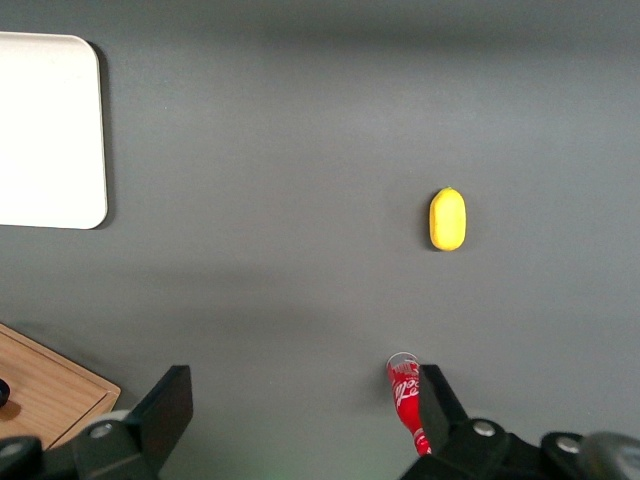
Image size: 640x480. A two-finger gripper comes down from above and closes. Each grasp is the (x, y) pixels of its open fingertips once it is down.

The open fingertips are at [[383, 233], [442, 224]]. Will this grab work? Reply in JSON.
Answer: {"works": false, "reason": "finger_hits_object"}

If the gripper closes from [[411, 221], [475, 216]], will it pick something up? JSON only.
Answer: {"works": true}

